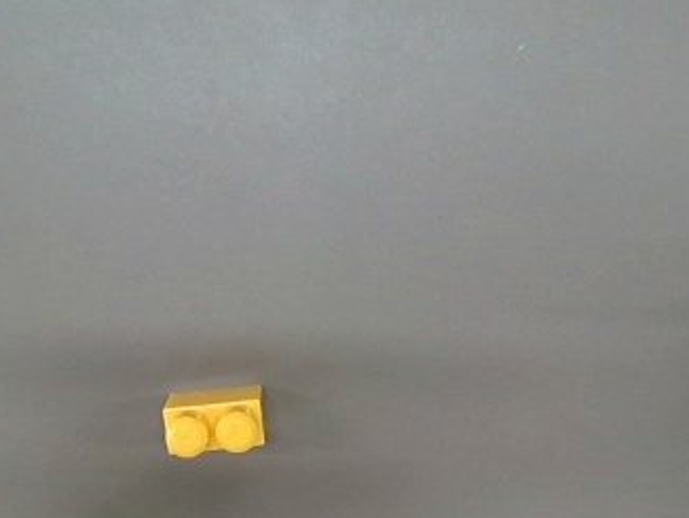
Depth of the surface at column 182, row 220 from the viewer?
Roughly 52.9 centimetres.
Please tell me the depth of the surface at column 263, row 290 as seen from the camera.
Roughly 53.8 centimetres.
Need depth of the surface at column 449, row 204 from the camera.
Roughly 54.5 centimetres.
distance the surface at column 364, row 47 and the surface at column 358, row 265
Roughly 13.7 centimetres.
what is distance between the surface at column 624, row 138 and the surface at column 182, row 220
Roughly 29.0 centimetres.
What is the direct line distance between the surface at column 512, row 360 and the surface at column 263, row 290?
Roughly 17.5 centimetres.
